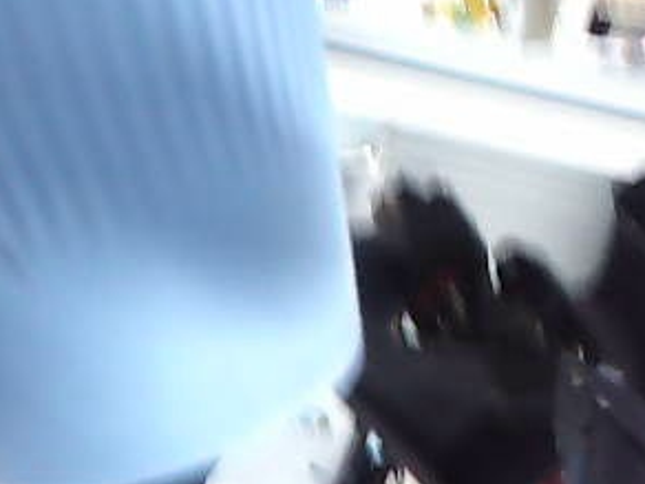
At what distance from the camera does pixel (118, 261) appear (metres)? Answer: 0.093 metres or so.
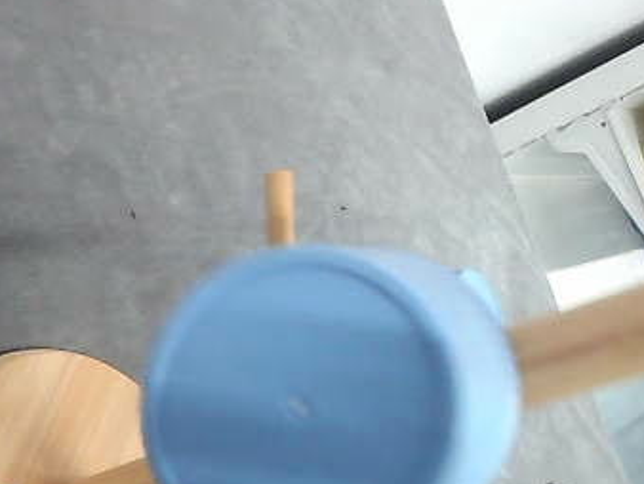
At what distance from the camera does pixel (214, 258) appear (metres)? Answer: 0.537 metres or so.
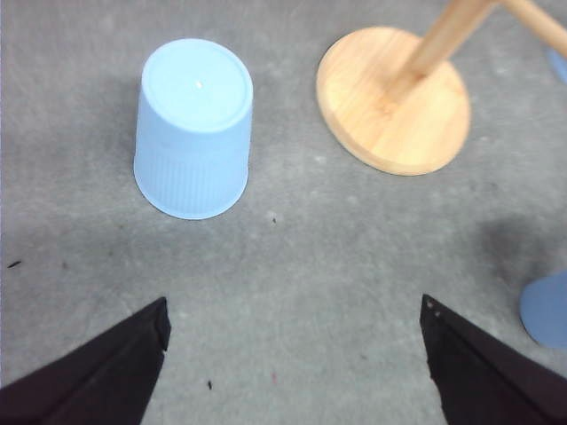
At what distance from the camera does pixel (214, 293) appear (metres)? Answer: 0.293 metres or so.
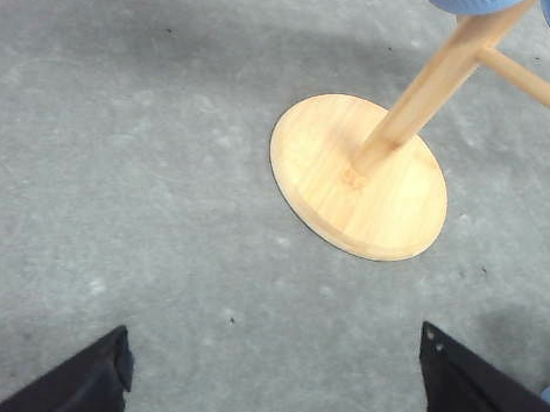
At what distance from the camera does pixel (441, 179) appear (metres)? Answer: 0.442 metres or so.
